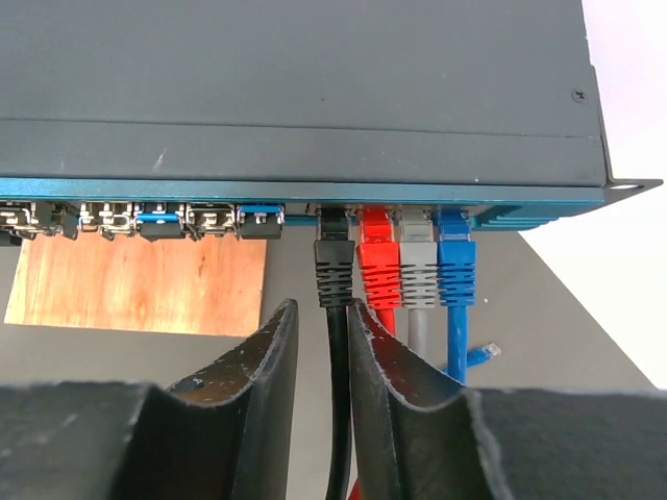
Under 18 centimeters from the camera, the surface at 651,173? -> yes
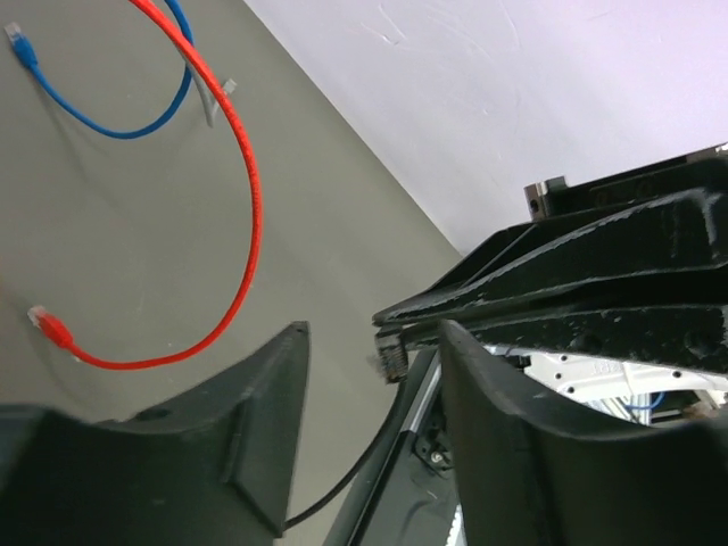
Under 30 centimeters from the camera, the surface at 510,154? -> no
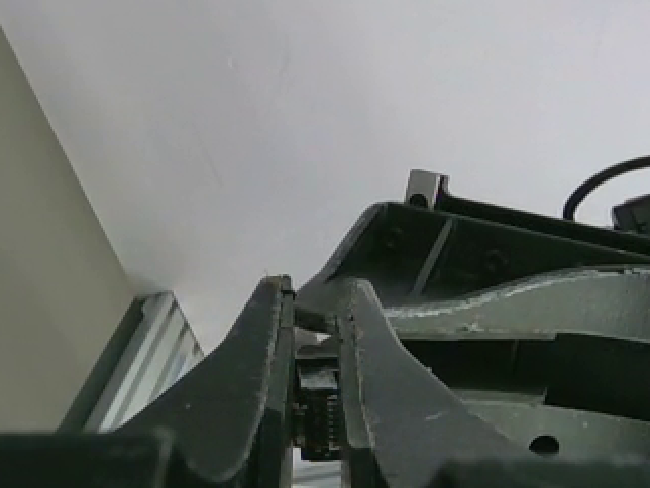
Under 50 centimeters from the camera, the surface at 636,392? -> yes
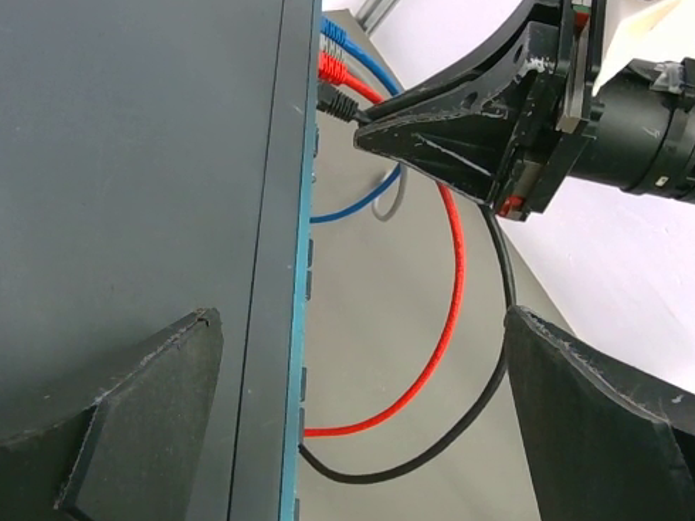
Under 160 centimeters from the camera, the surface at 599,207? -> yes
